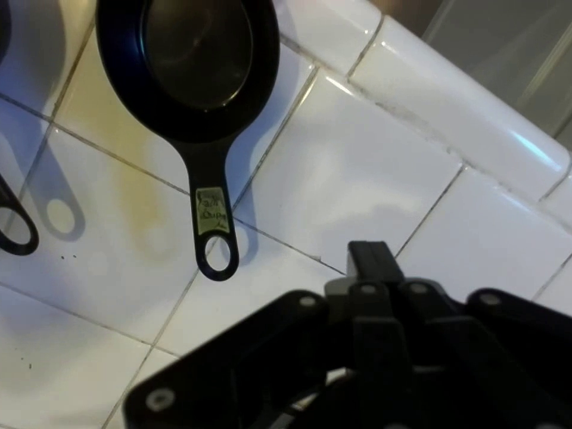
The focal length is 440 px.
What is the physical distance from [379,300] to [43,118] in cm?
21.4

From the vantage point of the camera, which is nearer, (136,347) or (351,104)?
(351,104)

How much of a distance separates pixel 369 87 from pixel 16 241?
212 millimetres

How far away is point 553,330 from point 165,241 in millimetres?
220

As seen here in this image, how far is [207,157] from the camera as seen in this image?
0.218 m

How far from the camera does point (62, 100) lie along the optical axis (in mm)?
239

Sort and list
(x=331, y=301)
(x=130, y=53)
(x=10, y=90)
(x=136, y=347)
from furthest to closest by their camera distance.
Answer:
(x=136, y=347) → (x=10, y=90) → (x=130, y=53) → (x=331, y=301)

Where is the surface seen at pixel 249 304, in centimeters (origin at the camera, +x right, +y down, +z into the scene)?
(-2.5, 6.1, 29.7)

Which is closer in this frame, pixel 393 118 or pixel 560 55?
pixel 393 118

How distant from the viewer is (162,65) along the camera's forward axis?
0.760 feet

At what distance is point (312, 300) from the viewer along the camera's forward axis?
4.70 inches

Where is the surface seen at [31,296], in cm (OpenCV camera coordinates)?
(-16.3, 5.3, 28.2)

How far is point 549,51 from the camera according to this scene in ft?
1.874

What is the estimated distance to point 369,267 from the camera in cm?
14.4

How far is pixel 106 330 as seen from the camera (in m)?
0.295

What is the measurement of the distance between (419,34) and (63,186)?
1.088 meters

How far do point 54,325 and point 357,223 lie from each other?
0.692 feet

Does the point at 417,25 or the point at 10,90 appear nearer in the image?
the point at 10,90

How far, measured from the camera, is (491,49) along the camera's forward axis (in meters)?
0.708

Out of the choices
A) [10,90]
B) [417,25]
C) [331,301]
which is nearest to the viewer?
[331,301]

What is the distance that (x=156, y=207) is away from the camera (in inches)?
10.47

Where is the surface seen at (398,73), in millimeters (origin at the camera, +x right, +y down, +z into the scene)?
(64, -80, 248)

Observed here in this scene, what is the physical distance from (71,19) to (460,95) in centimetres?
21.6
